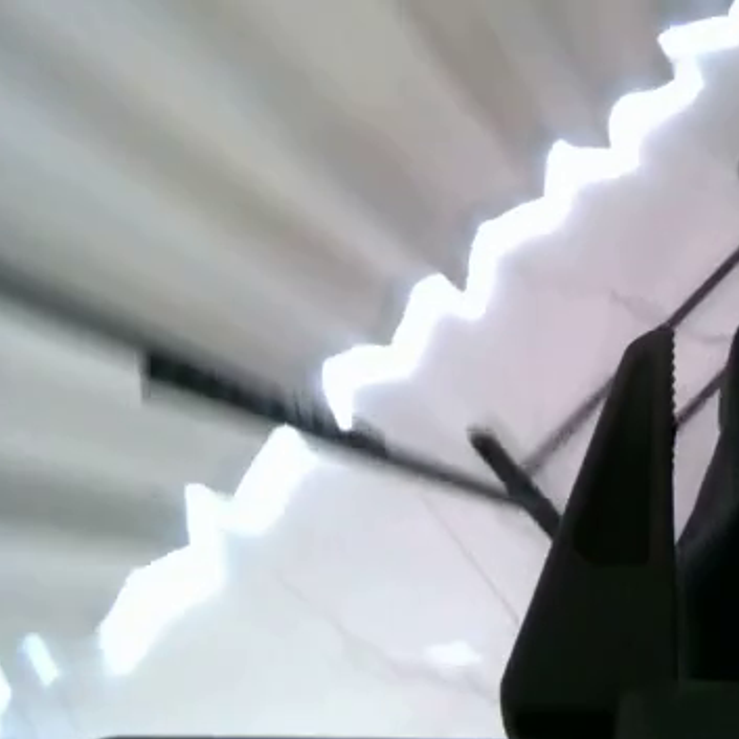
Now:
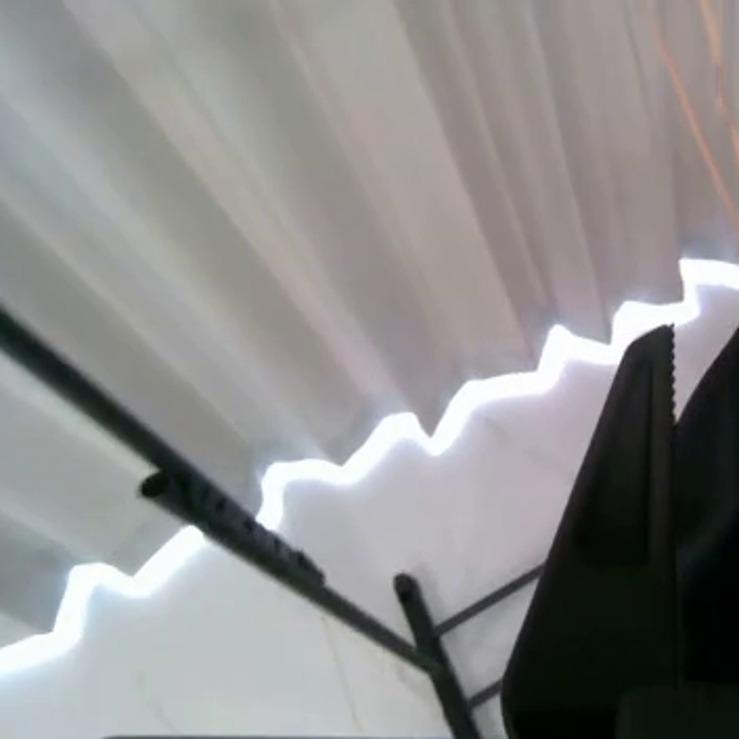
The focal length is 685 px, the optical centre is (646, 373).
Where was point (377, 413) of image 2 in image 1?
[404, 286]
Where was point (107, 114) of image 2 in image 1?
out of view
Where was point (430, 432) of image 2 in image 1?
[461, 287]
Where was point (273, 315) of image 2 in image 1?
[259, 210]
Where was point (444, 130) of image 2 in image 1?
out of view
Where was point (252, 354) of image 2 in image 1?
[256, 258]
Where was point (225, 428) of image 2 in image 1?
[263, 340]
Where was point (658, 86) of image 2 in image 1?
out of view
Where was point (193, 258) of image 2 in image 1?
[151, 167]
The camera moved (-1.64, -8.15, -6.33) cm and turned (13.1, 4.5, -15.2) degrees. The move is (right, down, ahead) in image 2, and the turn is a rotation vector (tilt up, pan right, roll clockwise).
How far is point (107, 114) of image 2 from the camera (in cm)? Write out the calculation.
Match in image 1: out of view, so can't triangulate
Depth by eye: about 84.2 cm
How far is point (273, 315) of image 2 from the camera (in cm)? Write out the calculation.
Match in image 1: (259, 210)
Lens distortion: small
Corrected for the turn = (259, 210) rotated by (-13.1, -4.5, 15.2) degrees = (241, 262)
Disparity in y = 262 - 315 = -53 px
Pixels from centre = 262 - 373 = -111 px
Depth = (focal length * move down - pixels from centre * move ahead) / disparity = (685 * (-8.15) - (-111) * (-6.33)) / (-53) = (-5582.75 - 702.63) / (-53) = -6285.38 / (-53) = 118.6 cm
